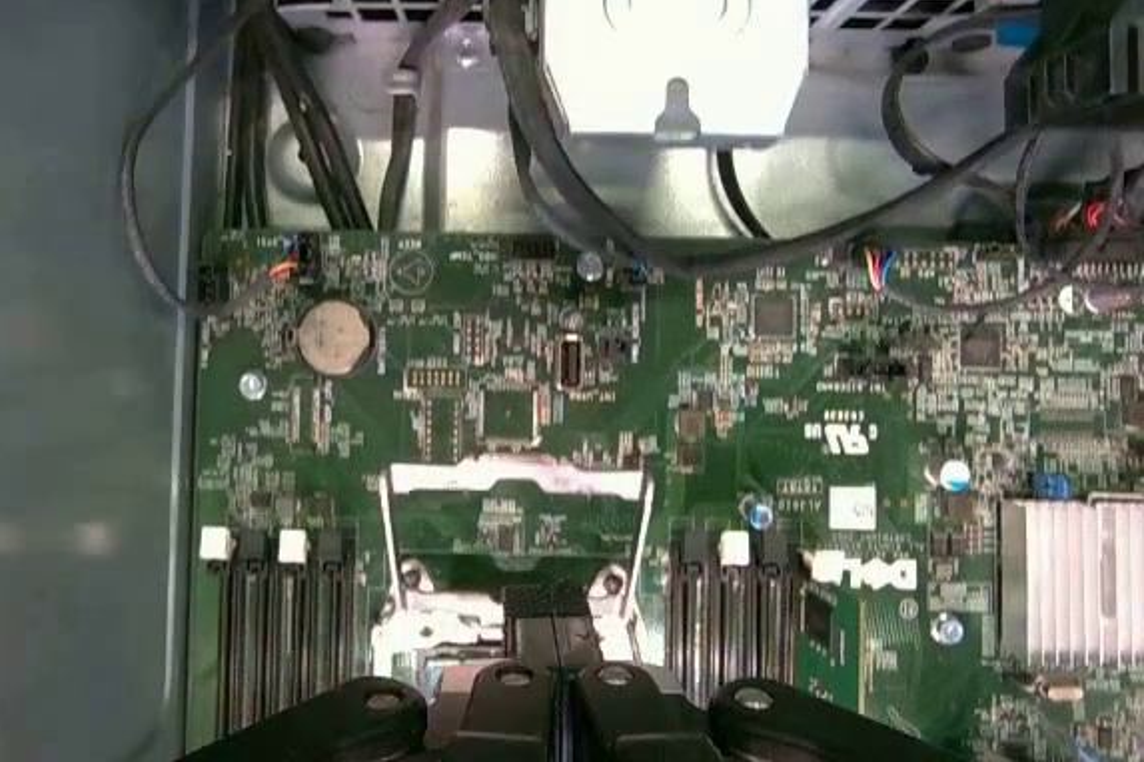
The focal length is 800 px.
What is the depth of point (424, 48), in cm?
23.4
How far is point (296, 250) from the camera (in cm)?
20.7
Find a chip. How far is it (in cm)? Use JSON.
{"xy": [773, 308], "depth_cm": 22.2}
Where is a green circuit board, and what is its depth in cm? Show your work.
Position in the image: (777, 391)
Endpoints: (195, 487), (1002, 503)
Apparent span = √((1002 − 195)² + (503 − 487)²) = 807 px
Actual span ≈ 22.5 cm
Distance from the camera = focal length × actual span ÷ apparent span = 800 × 22.5 ÷ 807 = 22.3 cm
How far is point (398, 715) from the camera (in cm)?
9.6
